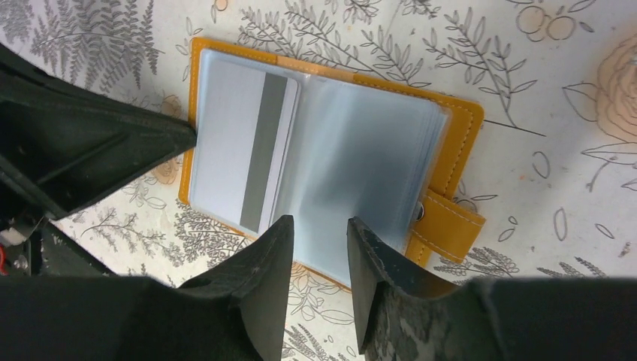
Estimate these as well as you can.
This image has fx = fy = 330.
Compute the depth of the spot at pixel x=292, y=204 in camera coordinates. Measure in centimeters. Number only.
Answer: 17.6
What is the depth value of the spot at pixel x=140, y=83, in centimeters? Number only.
Answer: 21.9
Which is nearest the camera out of the spot at pixel x=194, y=35 and the spot at pixel x=403, y=46?
Answer: spot at pixel x=403, y=46
For this image, determine the depth of the spot at pixel x=90, y=53. Measure in centimeters. Number only.
Answer: 23.8
